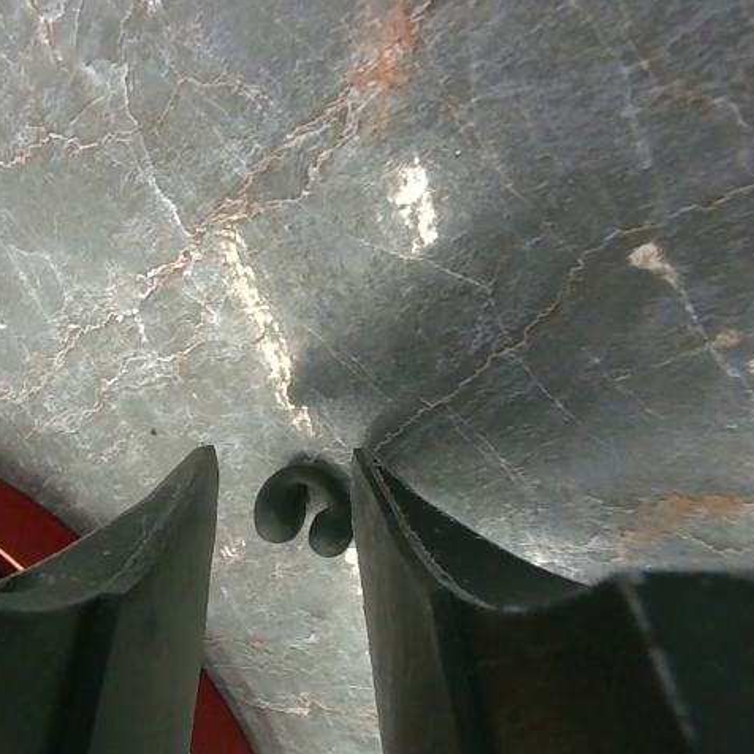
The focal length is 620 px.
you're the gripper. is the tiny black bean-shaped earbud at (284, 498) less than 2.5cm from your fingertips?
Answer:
Yes.
